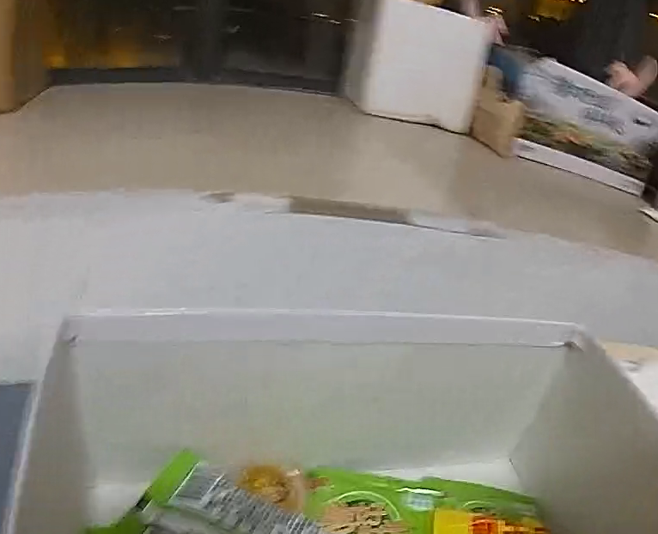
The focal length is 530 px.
- What is the depth value of the white foam box at column 414, row 61? Report lengths in centimetres. Answer in a sentence.
- The camera is separated from the white foam box at column 414, row 61 by 69.6cm.
- Find the distance between the pale ledge at column 139, row 147 and the camera. Report lengths in centimetres. Answer in a sentence.
- The pale ledge at column 139, row 147 appears at a camera distance of 42.8cm.
- what is distance of the white open box at column 277, row 387 to the camera
Report lengths in centimetres. Answer in a sentence.
- From where the picture was taken, the white open box at column 277, row 387 is about 25.8cm away.
- what depth is the spot at column 471, row 244 at
Report lengths in centimetres. Answer in a sentence.
- The spot at column 471, row 244 appears at a camera distance of 40.0cm.
- what depth is the spot at column 216, row 100 at
Report lengths in centimetres. Answer in a sentence.
- The image puts the spot at column 216, row 100 at a depth of 67.0cm.
